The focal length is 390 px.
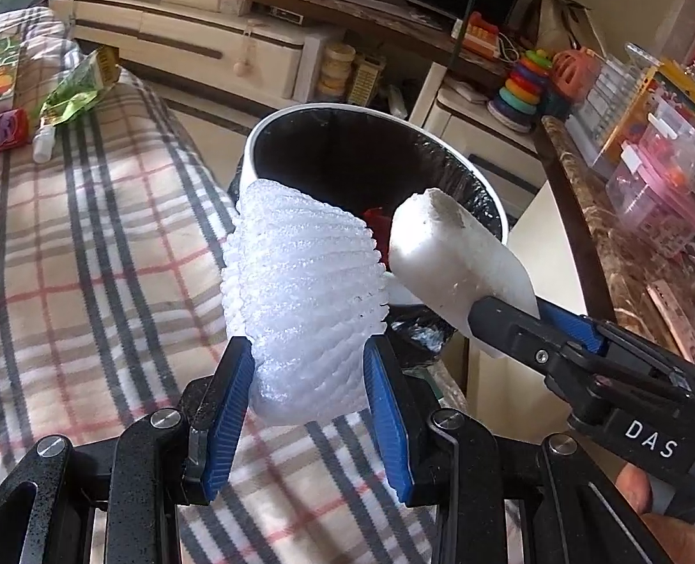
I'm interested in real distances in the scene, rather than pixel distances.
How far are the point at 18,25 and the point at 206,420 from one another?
59.5 cm

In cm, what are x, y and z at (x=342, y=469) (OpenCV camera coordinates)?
(0.0, 8.7, 16.7)

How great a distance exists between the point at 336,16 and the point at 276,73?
0.830 feet

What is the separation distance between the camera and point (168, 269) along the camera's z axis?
0.667ft

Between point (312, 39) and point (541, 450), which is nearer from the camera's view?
point (541, 450)

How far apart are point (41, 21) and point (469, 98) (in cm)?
104.6

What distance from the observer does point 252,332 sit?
10.4 cm

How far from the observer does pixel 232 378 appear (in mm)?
94

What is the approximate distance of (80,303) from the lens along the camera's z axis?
0.557ft

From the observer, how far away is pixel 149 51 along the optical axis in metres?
1.039

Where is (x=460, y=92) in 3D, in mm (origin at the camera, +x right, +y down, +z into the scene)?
(339, -535, 1014)

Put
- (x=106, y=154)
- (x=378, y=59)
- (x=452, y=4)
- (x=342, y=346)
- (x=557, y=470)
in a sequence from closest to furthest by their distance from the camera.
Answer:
(x=557, y=470) → (x=342, y=346) → (x=106, y=154) → (x=452, y=4) → (x=378, y=59)

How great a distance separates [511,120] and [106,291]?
106.8cm

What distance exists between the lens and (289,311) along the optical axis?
108mm

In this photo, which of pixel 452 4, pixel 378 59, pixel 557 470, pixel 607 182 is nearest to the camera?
pixel 557 470

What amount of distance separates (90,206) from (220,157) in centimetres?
90.1

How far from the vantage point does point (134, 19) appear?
95.9cm

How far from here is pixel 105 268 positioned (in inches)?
7.35

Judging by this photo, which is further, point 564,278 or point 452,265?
point 564,278

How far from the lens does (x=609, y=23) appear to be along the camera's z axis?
35.73 inches

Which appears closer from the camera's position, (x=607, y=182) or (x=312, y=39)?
(x=607, y=182)

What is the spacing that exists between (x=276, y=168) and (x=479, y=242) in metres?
0.182

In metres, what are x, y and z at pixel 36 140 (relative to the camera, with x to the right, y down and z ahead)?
(-0.221, -0.098, 0.203)
